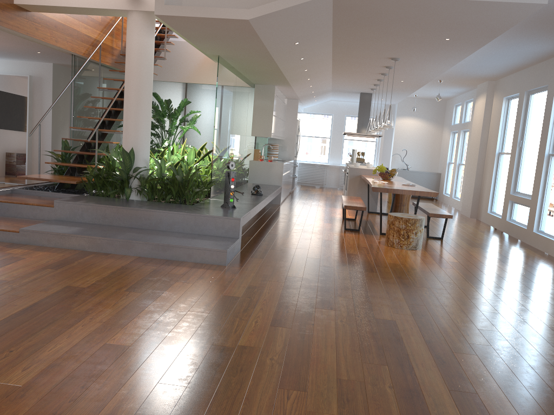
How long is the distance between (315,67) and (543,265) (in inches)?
172

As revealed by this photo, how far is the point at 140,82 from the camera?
567cm

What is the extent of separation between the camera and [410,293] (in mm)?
4132

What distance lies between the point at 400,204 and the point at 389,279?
483 centimetres

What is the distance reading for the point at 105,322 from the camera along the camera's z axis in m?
2.97

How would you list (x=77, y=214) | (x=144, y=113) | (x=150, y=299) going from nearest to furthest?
(x=150, y=299) < (x=77, y=214) < (x=144, y=113)

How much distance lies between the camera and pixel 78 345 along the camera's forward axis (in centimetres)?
264

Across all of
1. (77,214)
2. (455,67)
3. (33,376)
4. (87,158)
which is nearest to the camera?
(33,376)

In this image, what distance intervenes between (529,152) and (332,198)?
473 centimetres

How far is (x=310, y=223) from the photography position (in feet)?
24.3

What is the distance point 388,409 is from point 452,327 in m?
1.35

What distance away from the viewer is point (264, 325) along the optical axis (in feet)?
10.3

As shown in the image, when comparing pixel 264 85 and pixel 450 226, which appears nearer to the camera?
pixel 450 226

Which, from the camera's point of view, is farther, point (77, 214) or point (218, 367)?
point (77, 214)

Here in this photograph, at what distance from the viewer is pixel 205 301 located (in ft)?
11.5

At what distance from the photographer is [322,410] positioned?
2.18 meters

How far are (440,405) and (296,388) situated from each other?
69cm

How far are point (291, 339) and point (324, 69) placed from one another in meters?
6.07

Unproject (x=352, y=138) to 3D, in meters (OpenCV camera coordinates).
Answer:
(2.24, -2.04, 14.21)

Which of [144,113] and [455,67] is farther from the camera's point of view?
[455,67]

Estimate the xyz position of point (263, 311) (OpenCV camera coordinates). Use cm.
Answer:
(-9, 74, 340)

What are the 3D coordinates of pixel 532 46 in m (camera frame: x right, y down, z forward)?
(3.35, -2.12, 6.31)

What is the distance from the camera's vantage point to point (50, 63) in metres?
9.06
